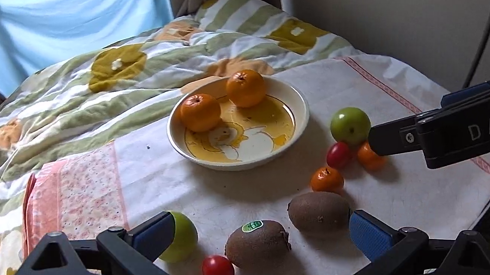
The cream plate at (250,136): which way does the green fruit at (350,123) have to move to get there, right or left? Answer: left
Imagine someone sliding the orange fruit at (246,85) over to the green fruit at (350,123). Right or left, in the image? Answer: right
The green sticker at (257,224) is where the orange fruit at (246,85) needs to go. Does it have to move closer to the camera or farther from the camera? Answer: closer
